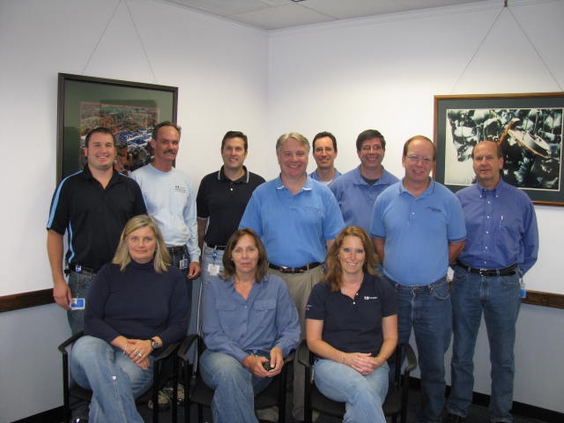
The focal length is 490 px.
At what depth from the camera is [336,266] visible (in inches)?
104

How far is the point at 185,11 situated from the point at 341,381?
115 inches

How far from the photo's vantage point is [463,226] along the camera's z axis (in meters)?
2.81

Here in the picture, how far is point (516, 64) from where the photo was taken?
3.34m

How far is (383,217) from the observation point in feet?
9.50

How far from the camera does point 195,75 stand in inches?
154

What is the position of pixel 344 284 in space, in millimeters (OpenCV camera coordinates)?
(330, 386, 2621)

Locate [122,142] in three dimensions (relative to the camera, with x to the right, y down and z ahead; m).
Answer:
(-1.08, -0.47, 3.34)

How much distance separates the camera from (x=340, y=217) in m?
2.94

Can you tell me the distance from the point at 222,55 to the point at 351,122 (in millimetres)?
1211

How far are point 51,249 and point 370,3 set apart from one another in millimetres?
2723

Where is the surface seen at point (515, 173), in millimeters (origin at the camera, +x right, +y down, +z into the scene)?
(1593, -261, 3365)

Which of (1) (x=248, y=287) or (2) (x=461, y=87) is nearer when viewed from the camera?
(1) (x=248, y=287)

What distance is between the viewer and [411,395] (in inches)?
144

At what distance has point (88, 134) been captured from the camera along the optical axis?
2955 mm

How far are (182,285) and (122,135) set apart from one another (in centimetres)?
124

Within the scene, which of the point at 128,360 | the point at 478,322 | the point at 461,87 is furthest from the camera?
the point at 461,87

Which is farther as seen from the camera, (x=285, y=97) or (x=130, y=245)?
(x=285, y=97)

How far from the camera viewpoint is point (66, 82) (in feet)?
9.93

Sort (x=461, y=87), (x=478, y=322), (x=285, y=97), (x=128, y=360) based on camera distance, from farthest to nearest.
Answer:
(x=285, y=97), (x=461, y=87), (x=478, y=322), (x=128, y=360)

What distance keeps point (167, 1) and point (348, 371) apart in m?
2.86

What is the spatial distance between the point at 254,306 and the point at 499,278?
1448mm
